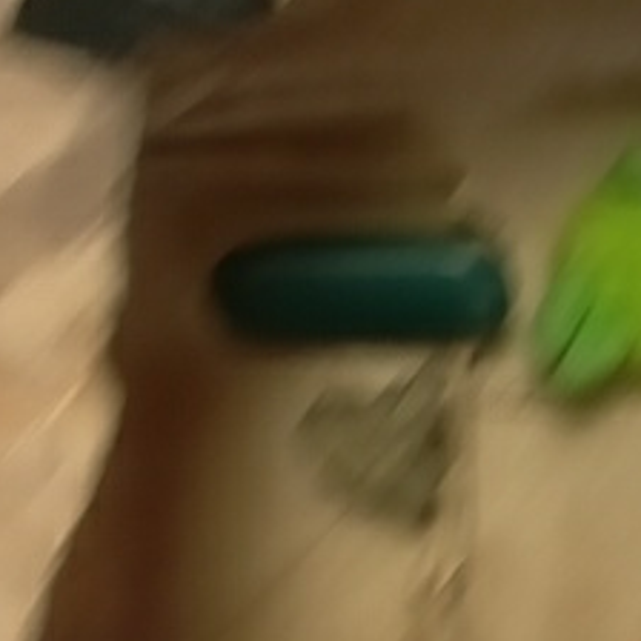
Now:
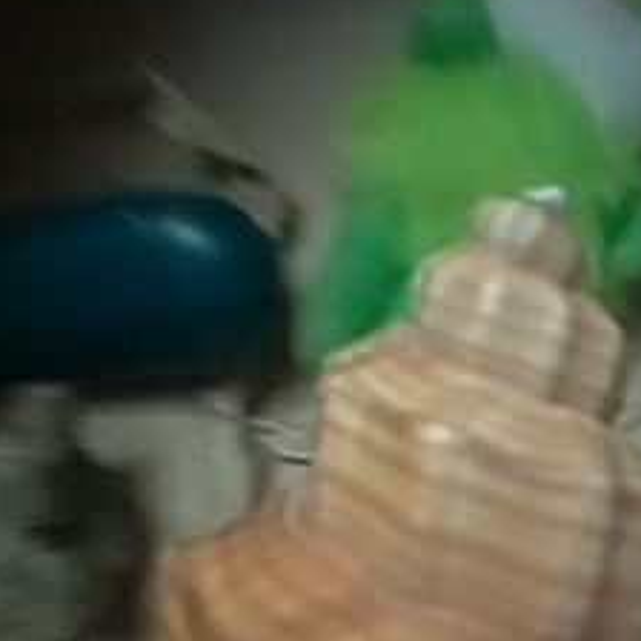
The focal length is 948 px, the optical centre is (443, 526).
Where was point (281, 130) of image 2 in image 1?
[504, 198]
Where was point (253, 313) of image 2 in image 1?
[490, 315]
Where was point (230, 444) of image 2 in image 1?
[455, 389]
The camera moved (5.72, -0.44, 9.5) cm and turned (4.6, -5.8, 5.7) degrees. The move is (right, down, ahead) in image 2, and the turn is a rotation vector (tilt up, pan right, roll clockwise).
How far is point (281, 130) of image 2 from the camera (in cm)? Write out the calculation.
In image 1: (504, 198)
Lens distortion: small
With the camera's turn undone = (504, 198) rotated by (-4.6, 5.8, -5.7) degrees = (570, 269)
Parallax in x = 570 - 281 = 289 px
Pixels from centre = 570 - 443 = 127 px
Depth = (focal length * move right - pixels from centre * move ahead) / parallax = (948 * 5.72 - 127 * 9.5) / 289 = (5422.56 - 1206.5) / 289 = 4216.06 / 289 = 14.6 cm
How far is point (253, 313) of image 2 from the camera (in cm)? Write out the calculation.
In image 1: (490, 315)
Lens distortion: small
With the camera's turn undone = (490, 315) rotated by (-4.6, 5.8, -5.7) degrees = (568, 384)
Parallax in x = 568 - 253 = 315 px
Pixels from centre = 568 - 443 = 125 px
Depth = (focal length * move right - pixels from centre * move ahead) / parallax = (948 * 5.72 - 125 * 9.5) / 315 = (5422.56 - 1187.5) / 315 = 4235.06 / 315 = 13.4 cm
